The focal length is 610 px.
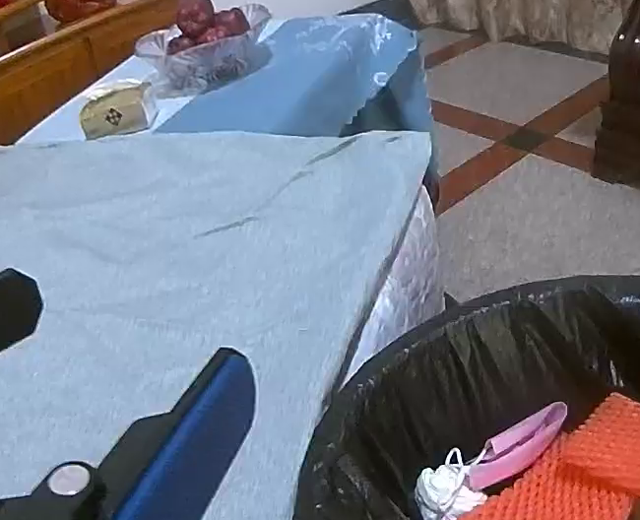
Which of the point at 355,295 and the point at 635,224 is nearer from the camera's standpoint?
the point at 355,295

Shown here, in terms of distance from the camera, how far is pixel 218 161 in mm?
770

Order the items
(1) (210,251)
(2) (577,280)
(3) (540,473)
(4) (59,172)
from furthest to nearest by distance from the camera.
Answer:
(4) (59,172) > (1) (210,251) > (2) (577,280) > (3) (540,473)

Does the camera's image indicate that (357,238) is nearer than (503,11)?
Yes

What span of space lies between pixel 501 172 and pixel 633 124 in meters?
0.39

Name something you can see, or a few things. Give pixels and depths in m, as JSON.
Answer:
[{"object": "pink scrap", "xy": [517, 432], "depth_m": 0.396}, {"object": "bin", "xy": [576, 501], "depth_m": 0.347}, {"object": "table", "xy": [182, 255], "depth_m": 0.621}]

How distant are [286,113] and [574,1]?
1748mm

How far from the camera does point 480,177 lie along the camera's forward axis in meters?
1.54

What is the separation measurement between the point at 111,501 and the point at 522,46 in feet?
8.32

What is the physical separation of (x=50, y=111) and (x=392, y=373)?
148.1 centimetres

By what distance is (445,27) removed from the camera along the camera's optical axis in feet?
8.58

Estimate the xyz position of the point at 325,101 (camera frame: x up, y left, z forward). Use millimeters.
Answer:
(260, -4, 989)

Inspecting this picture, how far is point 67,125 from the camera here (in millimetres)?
1041

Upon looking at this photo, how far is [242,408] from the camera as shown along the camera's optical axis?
0.12 m

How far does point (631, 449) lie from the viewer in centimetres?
34.1

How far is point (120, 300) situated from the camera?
0.58 meters

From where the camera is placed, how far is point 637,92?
119.8 centimetres

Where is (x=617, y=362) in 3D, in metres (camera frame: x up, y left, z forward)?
(-0.084, -0.221, 0.417)
